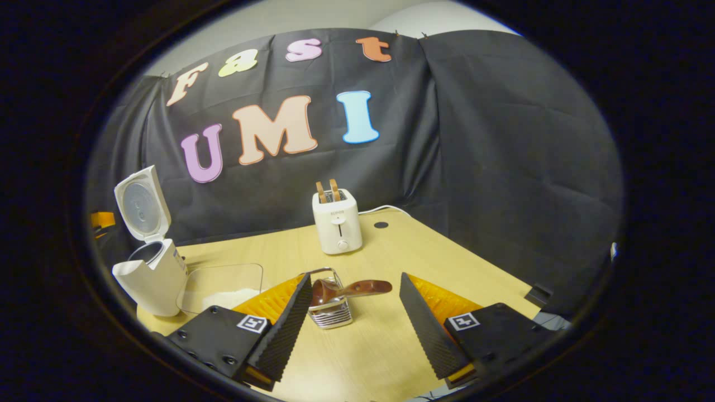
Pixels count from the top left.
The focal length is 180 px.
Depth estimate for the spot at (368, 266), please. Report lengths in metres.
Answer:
approximately 0.446 m
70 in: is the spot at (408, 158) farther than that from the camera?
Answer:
no
